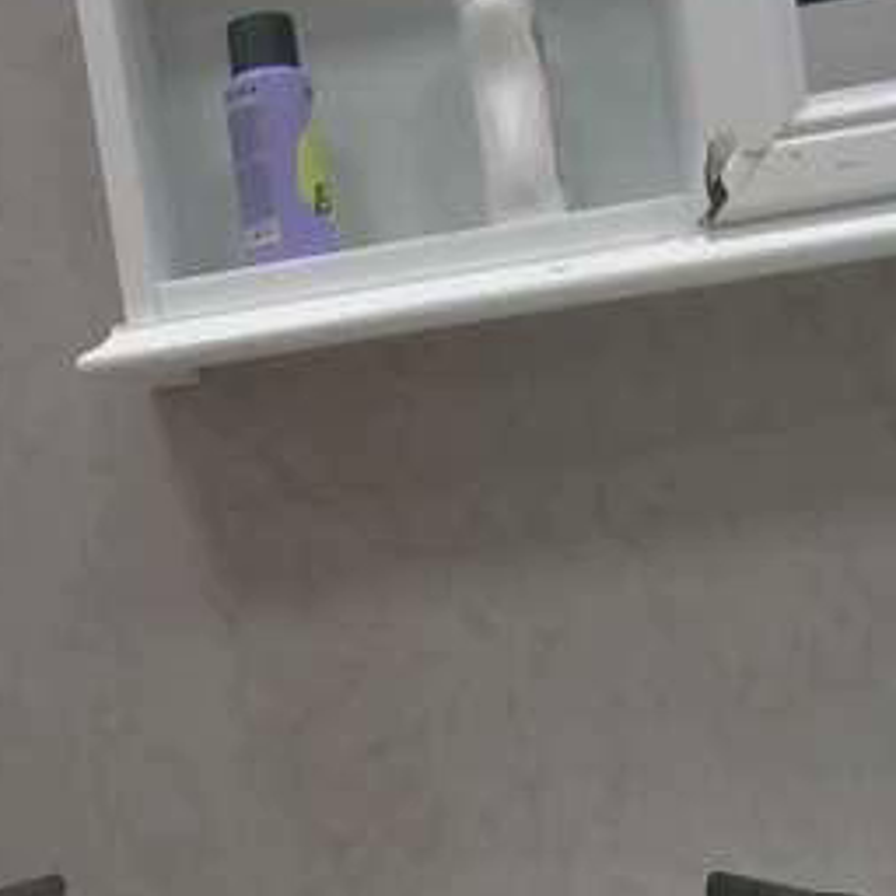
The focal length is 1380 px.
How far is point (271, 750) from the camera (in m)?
0.78
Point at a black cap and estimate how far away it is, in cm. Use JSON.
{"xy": [260, 40], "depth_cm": 65.3}
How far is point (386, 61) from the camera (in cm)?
73.1
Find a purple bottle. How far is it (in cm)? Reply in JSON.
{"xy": [285, 183], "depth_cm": 65.6}
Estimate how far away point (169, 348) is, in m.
0.64
